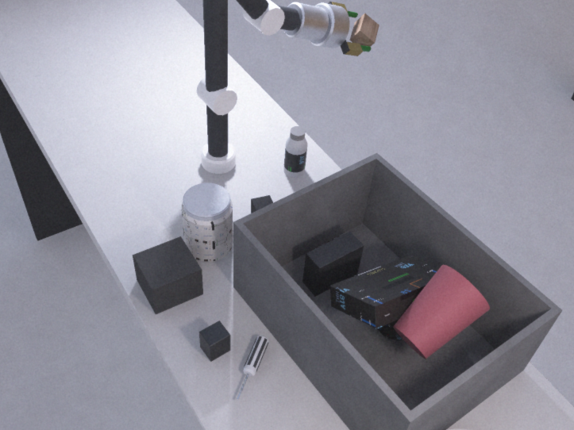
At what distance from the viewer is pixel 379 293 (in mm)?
948

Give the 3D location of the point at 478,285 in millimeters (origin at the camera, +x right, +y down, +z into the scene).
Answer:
(307, 113, 1050)

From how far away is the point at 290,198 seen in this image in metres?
1.06

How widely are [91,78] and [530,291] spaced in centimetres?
108.6

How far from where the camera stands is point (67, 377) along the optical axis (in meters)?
2.03

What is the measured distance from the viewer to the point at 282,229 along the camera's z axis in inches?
43.15

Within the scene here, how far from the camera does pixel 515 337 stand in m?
0.90

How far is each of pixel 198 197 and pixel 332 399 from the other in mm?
401

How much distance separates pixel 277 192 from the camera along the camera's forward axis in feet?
4.29

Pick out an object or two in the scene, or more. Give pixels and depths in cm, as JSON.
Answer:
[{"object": "block", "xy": [364, 31], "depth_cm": 135.1}, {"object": "box", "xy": [332, 262], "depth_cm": 108.7}, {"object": "jar", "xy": [207, 221], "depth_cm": 109.7}]

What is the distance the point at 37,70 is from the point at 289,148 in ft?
2.23

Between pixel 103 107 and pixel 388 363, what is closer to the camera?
pixel 388 363

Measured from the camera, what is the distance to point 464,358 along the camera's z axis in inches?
41.96

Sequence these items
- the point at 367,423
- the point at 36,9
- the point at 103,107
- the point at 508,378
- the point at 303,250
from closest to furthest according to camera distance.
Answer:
the point at 367,423, the point at 508,378, the point at 303,250, the point at 103,107, the point at 36,9

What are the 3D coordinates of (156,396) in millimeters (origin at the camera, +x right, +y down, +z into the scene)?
(-402, 561, 2004)

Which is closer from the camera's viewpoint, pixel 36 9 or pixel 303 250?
pixel 303 250

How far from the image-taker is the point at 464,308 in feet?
2.96

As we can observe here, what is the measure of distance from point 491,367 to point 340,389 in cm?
21.2
